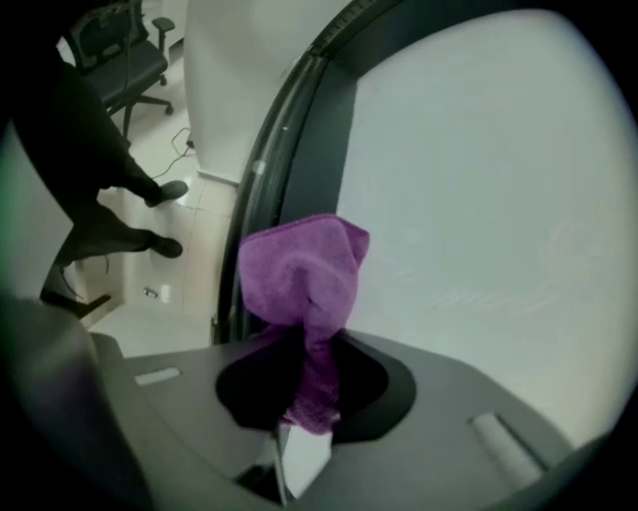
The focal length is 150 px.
How far back from the lens is pixel (323, 345)? Reply in plain English. Depth: 8.9 cm.
How far back from the lens is pixel (196, 262)? Reply in plain English. Depth: 82.6 cm.
How far back from the lens is pixel (363, 338)? Reply in plain English. Depth: 8.0 cm.
